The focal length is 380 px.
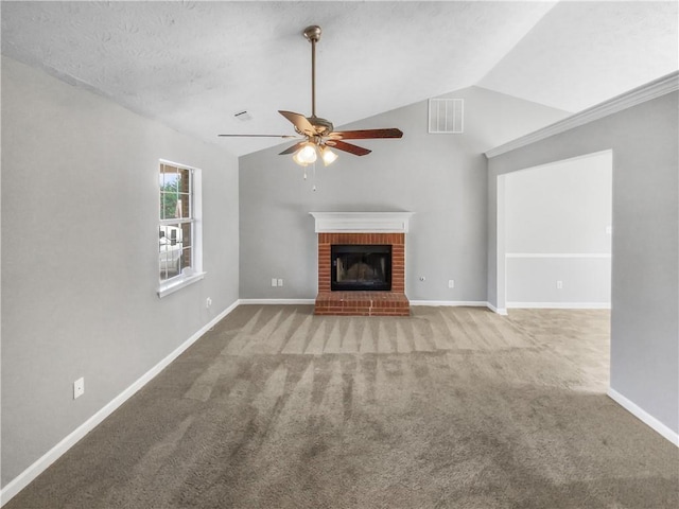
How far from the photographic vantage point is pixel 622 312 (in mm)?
2965

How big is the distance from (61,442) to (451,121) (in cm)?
595

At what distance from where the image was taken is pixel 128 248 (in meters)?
3.03

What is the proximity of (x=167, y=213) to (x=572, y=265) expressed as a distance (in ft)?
18.7

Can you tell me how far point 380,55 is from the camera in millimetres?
3598

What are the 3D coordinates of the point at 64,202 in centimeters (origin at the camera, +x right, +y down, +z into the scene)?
(-165, -31, 229)

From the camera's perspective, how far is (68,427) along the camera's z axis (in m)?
2.36

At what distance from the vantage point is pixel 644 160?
270 cm

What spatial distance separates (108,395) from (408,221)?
453 centimetres

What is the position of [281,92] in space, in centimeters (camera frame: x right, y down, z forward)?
(-56, -157, 370)

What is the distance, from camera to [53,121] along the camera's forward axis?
2213 millimetres

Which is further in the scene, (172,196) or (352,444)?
(172,196)

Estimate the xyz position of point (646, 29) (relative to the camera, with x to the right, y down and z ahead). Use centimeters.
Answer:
(297, -218, 370)

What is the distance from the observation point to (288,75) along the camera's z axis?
3.37m

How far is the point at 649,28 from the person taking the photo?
368 centimetres

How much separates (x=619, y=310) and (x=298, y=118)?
283 cm

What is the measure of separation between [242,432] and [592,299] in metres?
5.64

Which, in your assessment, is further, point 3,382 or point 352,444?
point 352,444

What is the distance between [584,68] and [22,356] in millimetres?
6097

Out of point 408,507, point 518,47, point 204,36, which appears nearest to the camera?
point 408,507

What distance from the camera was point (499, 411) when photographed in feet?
9.21

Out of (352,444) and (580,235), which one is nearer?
(352,444)

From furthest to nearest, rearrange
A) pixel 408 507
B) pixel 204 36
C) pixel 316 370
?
pixel 316 370 > pixel 204 36 > pixel 408 507
